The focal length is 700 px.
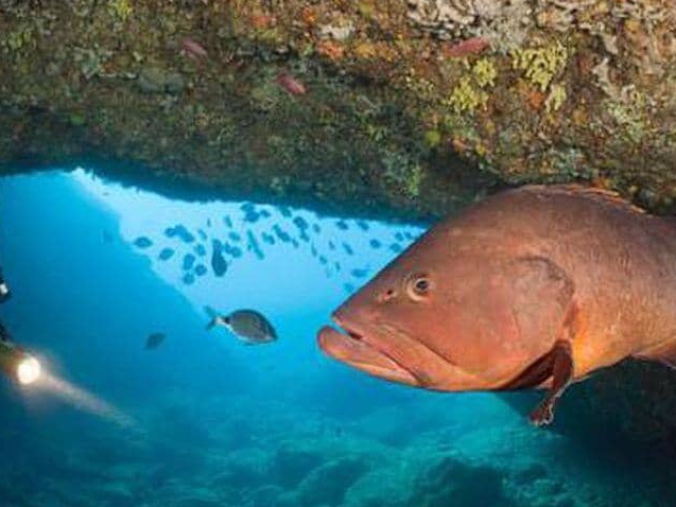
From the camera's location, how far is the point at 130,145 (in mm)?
6845

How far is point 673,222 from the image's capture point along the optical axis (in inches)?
111

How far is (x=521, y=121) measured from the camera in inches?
172

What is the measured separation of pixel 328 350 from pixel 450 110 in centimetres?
286

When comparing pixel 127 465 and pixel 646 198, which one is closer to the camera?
pixel 646 198

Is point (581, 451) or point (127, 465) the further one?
point (127, 465)

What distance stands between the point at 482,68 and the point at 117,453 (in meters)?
14.7

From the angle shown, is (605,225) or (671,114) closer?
(605,225)

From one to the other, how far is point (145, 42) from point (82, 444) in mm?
13445

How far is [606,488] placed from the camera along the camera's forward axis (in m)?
8.83

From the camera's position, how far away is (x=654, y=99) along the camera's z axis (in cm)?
391

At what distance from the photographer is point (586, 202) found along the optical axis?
257 centimetres

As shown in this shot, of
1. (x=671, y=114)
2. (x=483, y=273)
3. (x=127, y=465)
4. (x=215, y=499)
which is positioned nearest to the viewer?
(x=483, y=273)

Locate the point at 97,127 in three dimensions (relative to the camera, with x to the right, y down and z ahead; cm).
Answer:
(-232, -121, 656)

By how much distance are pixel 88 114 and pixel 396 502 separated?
728cm

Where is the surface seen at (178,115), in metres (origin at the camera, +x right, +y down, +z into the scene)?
(-1.47, -1.27, 6.32)

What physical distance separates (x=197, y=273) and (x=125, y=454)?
569 centimetres

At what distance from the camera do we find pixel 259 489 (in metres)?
13.3

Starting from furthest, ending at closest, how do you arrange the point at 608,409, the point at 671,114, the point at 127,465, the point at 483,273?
the point at 127,465, the point at 608,409, the point at 671,114, the point at 483,273

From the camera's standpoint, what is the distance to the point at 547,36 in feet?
12.9

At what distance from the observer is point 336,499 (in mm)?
12048

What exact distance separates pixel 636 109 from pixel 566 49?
500 mm

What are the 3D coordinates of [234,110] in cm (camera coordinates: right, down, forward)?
(-94, -128, 619)
